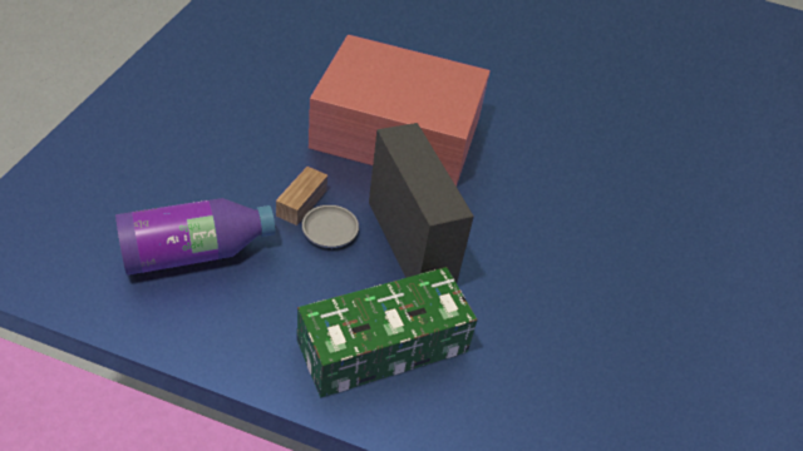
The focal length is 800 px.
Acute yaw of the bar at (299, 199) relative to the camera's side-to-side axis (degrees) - 64°
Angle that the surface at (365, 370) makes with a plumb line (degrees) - 0°
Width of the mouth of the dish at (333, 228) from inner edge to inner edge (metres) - 0.055 metres
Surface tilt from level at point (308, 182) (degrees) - 0°
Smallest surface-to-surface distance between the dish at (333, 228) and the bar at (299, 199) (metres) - 0.005 metres
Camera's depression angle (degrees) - 46°
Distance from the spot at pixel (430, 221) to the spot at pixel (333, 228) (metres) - 0.158 metres
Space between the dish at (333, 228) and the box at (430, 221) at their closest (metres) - 0.024 metres
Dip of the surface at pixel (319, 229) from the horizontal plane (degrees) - 0°
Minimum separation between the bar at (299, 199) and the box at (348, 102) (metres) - 0.053 metres
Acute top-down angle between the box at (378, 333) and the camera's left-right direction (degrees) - 24°
